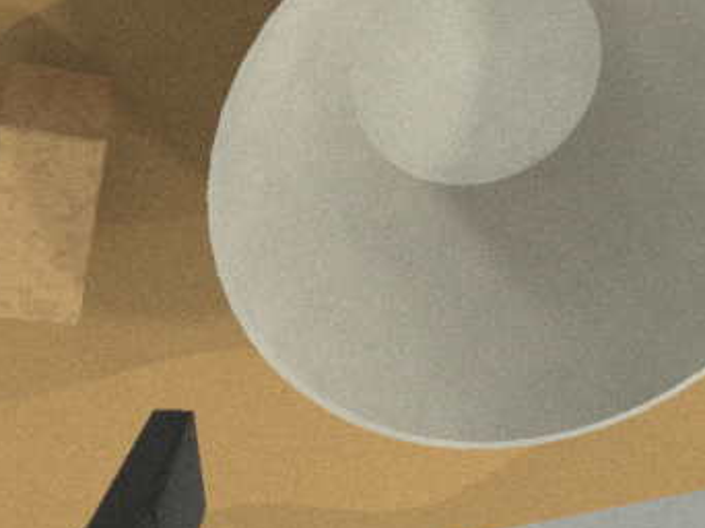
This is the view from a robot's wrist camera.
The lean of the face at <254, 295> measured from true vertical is 28°.
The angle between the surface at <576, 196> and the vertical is 30°.
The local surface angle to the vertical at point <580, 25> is 90°.
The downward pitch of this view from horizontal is 55°.
